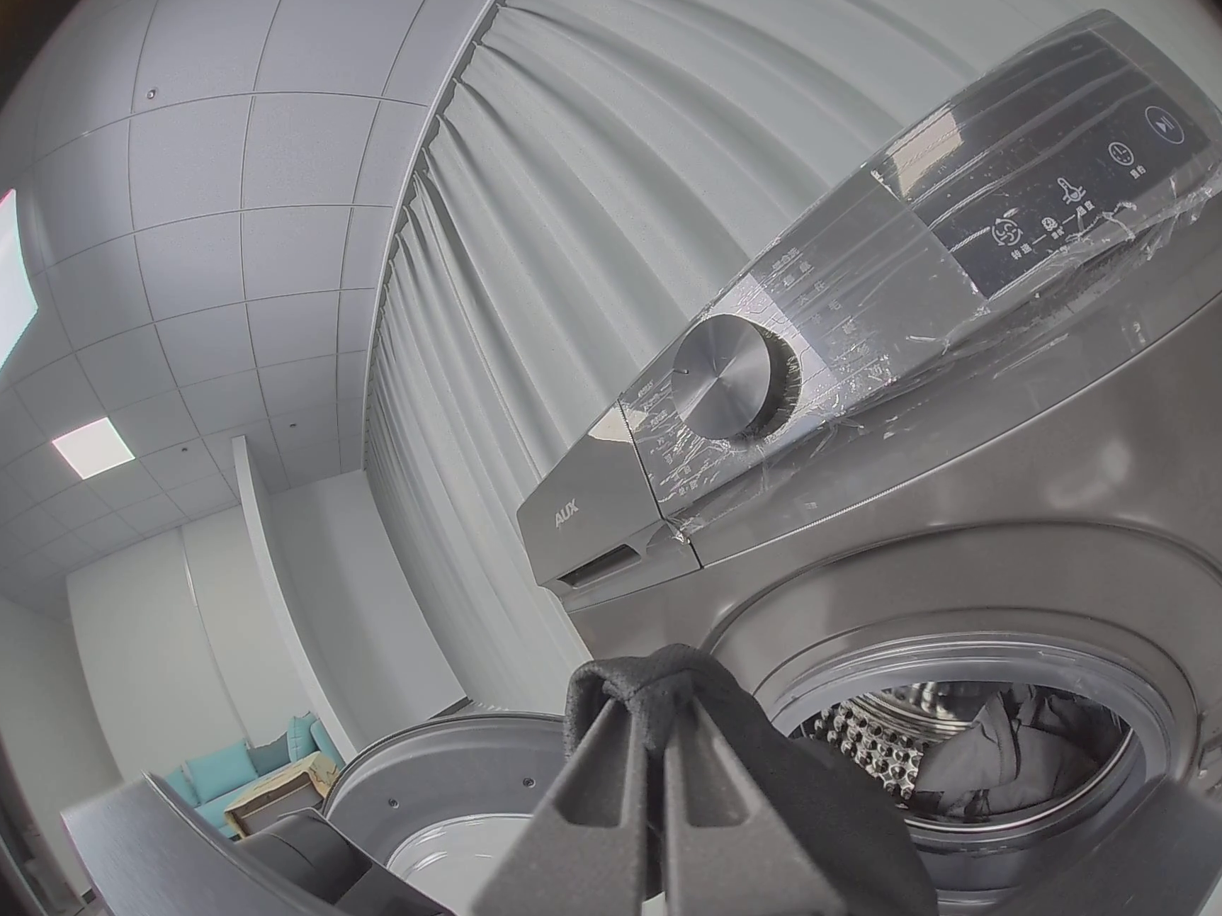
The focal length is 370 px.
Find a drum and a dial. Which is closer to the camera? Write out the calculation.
Drum: pixel (870, 748), depth: about 43.3 cm
Dial: pixel (725, 378), depth: about 16.7 cm
Comparison: 16.7 < 43.3
Answer: dial
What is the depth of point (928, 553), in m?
0.147
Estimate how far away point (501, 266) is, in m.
1.099
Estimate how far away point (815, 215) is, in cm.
13.4
